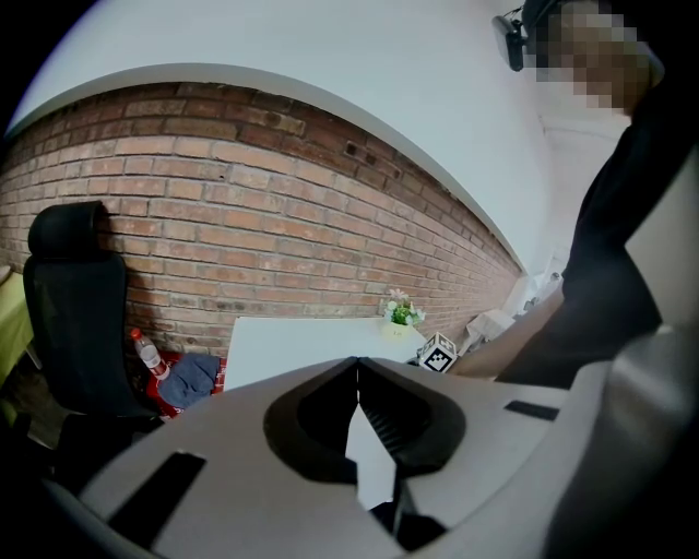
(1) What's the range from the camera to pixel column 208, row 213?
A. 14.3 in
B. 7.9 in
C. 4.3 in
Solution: A
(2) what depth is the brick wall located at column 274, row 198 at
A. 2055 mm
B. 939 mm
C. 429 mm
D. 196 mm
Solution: C
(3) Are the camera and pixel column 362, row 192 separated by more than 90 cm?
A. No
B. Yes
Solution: A
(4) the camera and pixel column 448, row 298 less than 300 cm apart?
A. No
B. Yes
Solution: B
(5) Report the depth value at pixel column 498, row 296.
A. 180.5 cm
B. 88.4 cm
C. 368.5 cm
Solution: A
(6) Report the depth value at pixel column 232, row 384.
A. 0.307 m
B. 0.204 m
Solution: A
